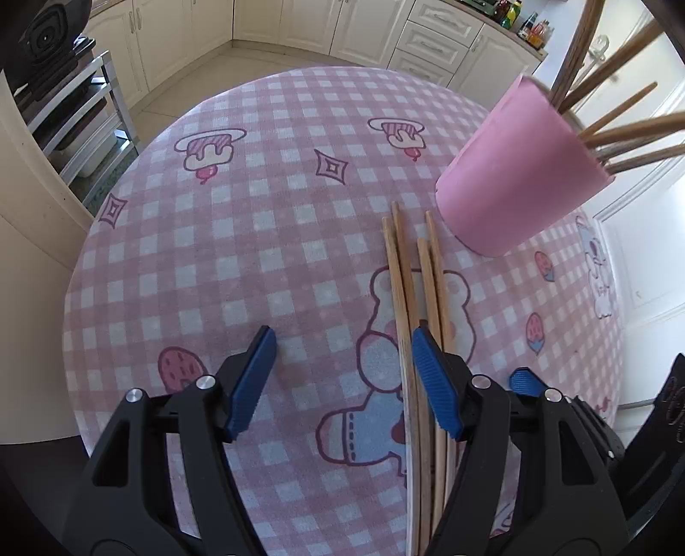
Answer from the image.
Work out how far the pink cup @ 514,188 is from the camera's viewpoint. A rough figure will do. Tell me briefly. In camera coordinates, the pink cup @ 514,188 has a depth of 12 cm.
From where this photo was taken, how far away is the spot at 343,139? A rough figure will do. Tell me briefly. Along the camera's viewing axis, the spot at 343,139 is 18 cm out.
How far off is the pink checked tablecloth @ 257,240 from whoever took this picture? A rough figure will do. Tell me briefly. From the viewpoint of this photo, the pink checked tablecloth @ 257,240 is 14 cm away.
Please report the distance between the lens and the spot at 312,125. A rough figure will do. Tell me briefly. Measured from the camera, the spot at 312,125 is 18 cm away.
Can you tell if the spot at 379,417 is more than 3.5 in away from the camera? Yes.
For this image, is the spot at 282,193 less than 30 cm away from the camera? Yes.
